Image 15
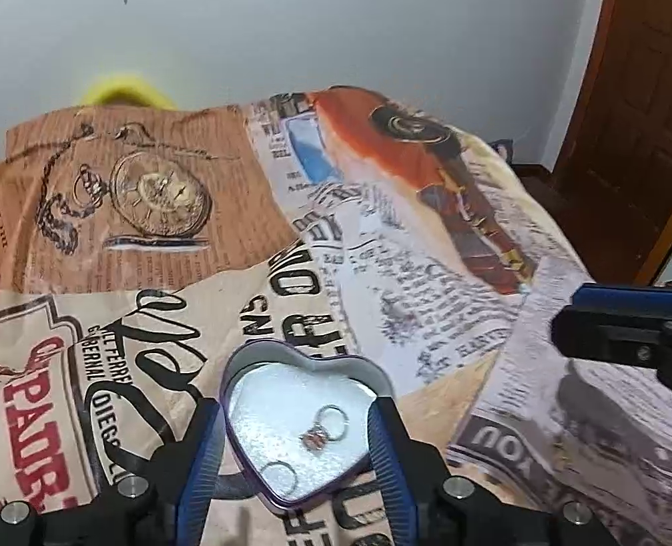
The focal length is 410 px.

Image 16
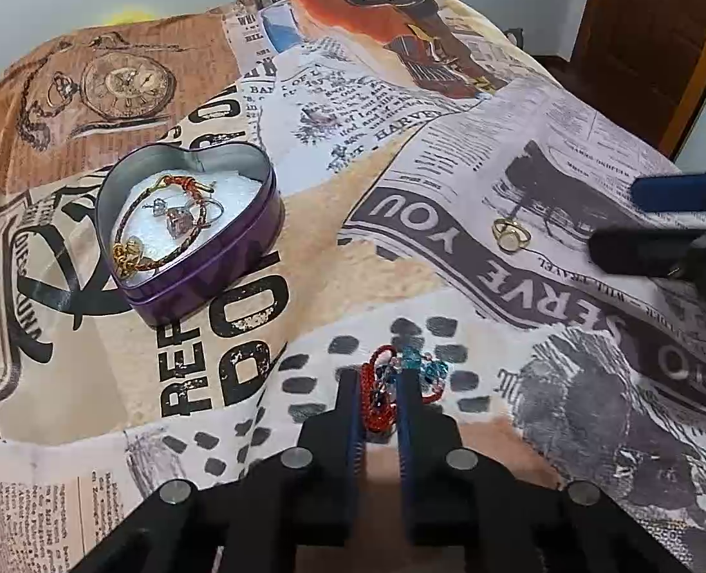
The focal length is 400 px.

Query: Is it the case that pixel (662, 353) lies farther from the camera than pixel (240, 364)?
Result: no
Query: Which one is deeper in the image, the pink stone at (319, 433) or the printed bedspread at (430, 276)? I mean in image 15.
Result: From the camera's viewpoint, the farther of the printed bedspread at (430, 276) and the pink stone at (319, 433) is the printed bedspread.
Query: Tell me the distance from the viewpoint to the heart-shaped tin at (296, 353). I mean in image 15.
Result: From the lens, the heart-shaped tin at (296, 353) is about 0.246 metres away.
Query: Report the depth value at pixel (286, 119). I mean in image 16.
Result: The distance from the camera to pixel (286, 119) is 0.264 metres.
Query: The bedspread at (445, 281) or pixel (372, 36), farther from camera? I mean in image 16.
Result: Checking the bedspread at (445, 281) against pixel (372, 36), the farther from the camera turns out to be pixel (372, 36).
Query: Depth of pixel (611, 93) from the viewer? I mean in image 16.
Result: Pixel (611, 93) appears at a camera distance of 1.492 metres.
